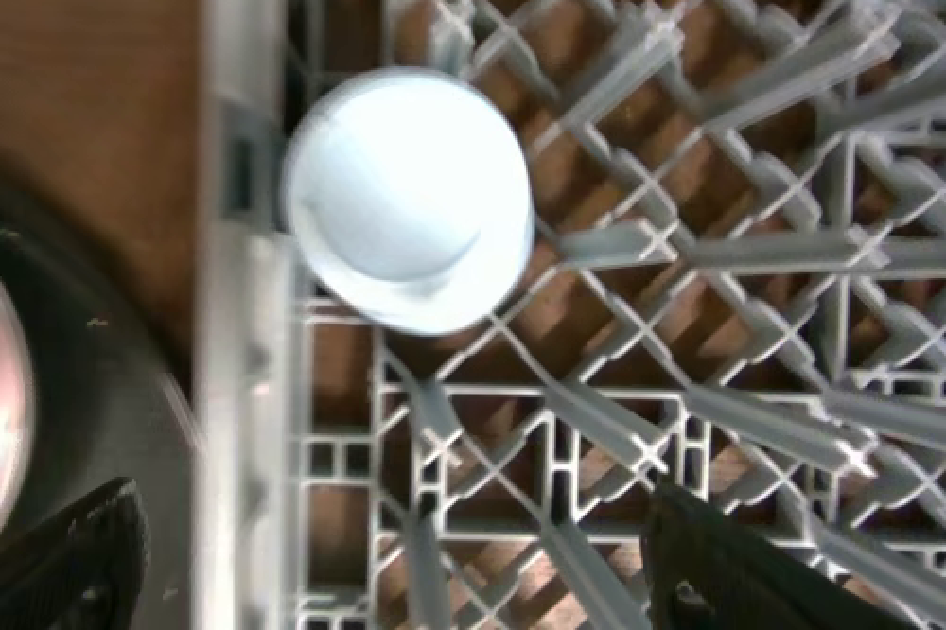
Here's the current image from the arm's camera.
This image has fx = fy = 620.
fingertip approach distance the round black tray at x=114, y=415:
13 centimetres
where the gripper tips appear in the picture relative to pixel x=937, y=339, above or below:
below
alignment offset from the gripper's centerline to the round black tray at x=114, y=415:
11 centimetres to the left / 8 centimetres down
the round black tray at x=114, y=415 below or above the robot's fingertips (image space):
above
